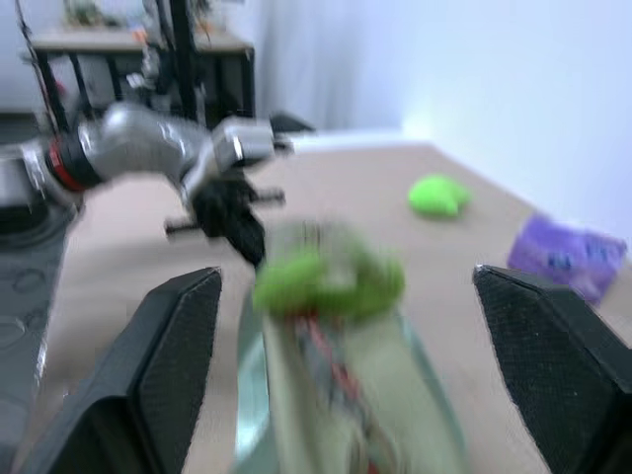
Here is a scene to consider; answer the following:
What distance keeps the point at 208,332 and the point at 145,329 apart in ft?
0.08

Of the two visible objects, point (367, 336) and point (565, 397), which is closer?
point (565, 397)

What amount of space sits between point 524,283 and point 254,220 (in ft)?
1.00

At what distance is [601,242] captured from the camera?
18.83 inches

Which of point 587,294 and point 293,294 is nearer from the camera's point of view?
point 293,294

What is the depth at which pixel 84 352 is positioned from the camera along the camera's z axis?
1.211ft

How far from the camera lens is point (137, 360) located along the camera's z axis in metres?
0.06

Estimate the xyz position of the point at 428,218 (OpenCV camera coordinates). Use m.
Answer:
(0.184, -0.029, 0.615)

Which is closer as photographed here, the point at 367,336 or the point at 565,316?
the point at 565,316

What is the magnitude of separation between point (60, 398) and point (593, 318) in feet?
1.28

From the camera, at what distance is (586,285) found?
0.49 meters

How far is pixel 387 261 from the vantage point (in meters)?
0.29

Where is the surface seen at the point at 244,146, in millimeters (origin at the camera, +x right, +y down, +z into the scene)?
(-56, -76, 330)

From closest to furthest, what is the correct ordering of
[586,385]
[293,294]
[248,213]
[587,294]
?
[586,385] → [293,294] → [248,213] → [587,294]

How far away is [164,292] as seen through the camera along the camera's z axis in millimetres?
79

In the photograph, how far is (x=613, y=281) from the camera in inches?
19.81

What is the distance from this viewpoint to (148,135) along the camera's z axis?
1.211 ft

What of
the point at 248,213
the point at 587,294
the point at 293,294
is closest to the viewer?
the point at 293,294

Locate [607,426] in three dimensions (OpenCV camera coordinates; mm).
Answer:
(46, 30, 60)

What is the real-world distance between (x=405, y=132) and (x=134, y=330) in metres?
1.11

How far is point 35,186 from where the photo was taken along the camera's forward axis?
1.200 ft

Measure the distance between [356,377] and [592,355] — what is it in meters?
0.23

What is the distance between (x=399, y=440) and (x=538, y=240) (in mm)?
389
